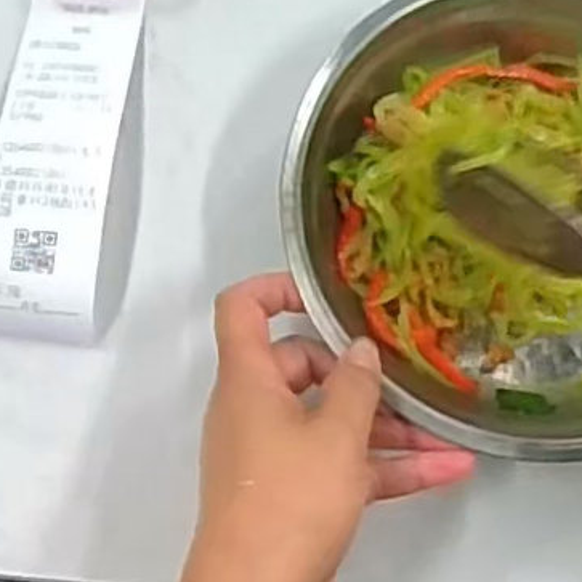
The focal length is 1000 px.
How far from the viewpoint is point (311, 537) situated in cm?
31.8

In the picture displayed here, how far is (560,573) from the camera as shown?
431 millimetres

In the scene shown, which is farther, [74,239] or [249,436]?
[74,239]

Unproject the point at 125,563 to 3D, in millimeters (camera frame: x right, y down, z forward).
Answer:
(-71, 117, 430)

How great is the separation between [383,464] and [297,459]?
0.065 m

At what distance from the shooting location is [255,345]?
36.2 centimetres

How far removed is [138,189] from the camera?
45.5 centimetres

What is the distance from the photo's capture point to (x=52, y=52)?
1.529ft

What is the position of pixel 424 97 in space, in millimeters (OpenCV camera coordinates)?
(58, -84, 432)

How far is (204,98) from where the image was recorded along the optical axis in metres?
0.469

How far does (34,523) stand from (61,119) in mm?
179

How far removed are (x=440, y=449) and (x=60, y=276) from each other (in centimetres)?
17.5

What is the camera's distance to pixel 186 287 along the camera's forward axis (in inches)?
17.73

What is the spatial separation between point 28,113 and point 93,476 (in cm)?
16.6

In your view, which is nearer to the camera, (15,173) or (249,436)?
(249,436)

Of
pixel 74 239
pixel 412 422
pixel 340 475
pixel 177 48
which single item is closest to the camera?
pixel 340 475

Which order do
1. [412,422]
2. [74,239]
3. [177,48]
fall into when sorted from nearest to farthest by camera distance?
[412,422] → [74,239] → [177,48]

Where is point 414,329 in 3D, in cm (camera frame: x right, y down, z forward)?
(5.3, 1.6, 43.0)

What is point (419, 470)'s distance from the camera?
1.246ft

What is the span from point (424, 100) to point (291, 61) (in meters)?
0.078

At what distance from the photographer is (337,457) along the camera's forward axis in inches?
12.93

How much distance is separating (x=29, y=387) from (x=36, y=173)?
94 millimetres
